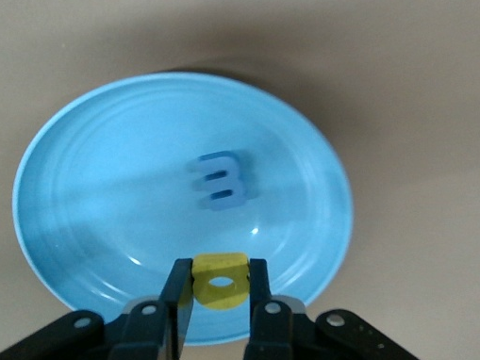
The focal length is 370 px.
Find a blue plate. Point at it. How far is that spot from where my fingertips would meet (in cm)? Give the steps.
Where the fingertips would meet: pixel (219, 279), depth ≈ 16.4 cm
Blue plate: pixel (160, 168), depth ≈ 22.1 cm
Forward = object depth - fingertip depth = 22.1 - 16.4 = 5.7 cm
Right of the fingertips ≈ -3.9 cm
Down from the fingertips ≈ -4.6 cm
Straight-line distance = √(forward² + right² + down²) = √(5.7² + (-3.9)² + (-4.6)²) = 8.3 cm
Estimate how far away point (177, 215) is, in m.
0.24
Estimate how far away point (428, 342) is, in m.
0.31
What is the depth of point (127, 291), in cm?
25.9
